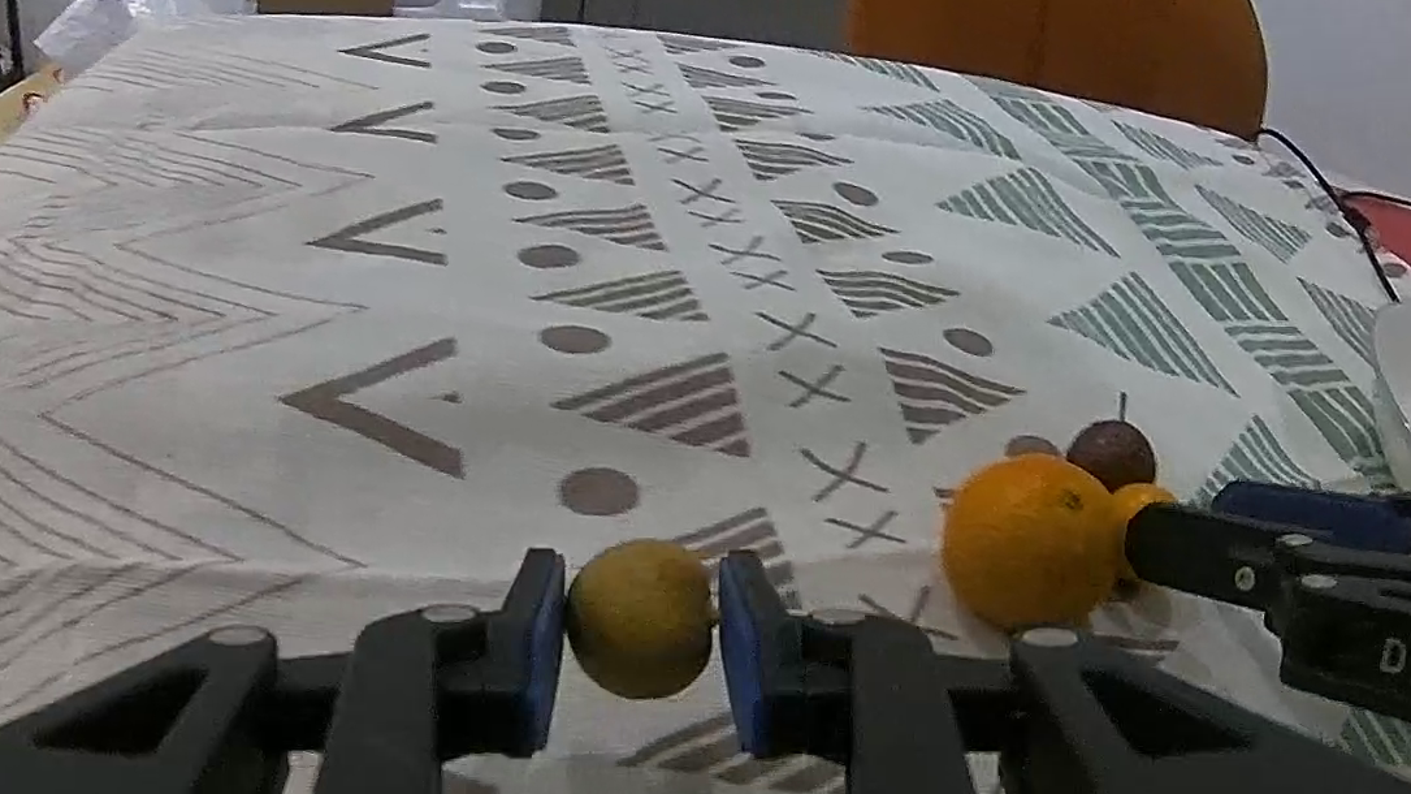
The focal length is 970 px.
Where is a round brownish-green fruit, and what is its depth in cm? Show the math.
Pixel: (639, 599)
Edges: (640, 540), (640, 698)
Span in the image = 698 - 540 = 158 px
Actual span ~ 2.3 cm
Distance = focal length * actual span / span in the image = 970 * 2.3 / 158 = 14.1 cm
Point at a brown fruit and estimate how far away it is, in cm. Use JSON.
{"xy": [1115, 452], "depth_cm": 23.6}
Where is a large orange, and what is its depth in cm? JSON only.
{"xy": [1029, 552], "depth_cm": 19.1}
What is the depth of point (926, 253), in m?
0.34
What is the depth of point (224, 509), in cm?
19.6
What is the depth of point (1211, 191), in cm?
45.2
